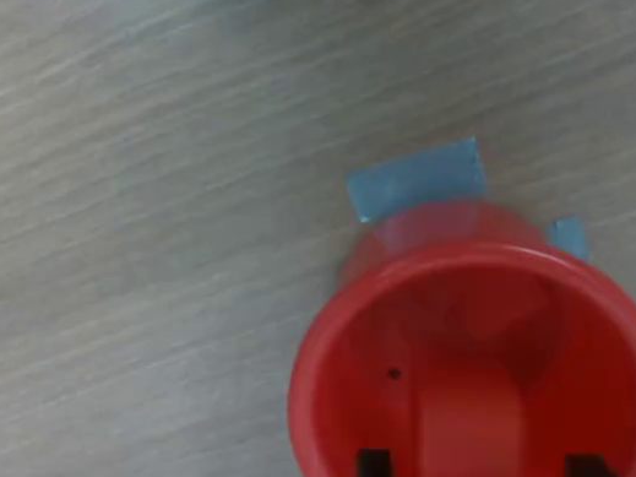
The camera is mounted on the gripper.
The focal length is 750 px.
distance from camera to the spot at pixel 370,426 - 9.5 in
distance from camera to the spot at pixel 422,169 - 9.6 in
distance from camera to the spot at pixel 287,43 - 9.3 in
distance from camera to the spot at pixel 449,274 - 9.9 in
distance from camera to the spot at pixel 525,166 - 9.5 in
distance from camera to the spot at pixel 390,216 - 9.8 in
